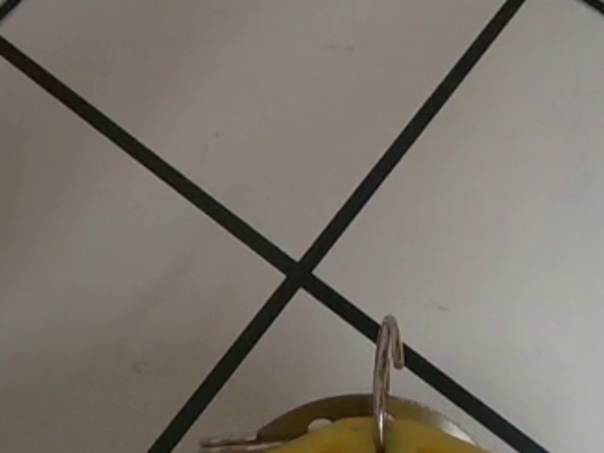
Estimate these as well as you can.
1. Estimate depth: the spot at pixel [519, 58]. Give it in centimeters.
Roughly 17 centimeters.
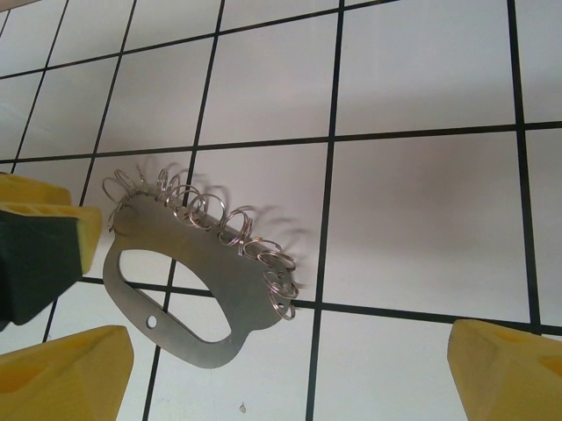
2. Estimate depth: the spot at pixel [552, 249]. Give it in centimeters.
Roughly 16 centimeters.
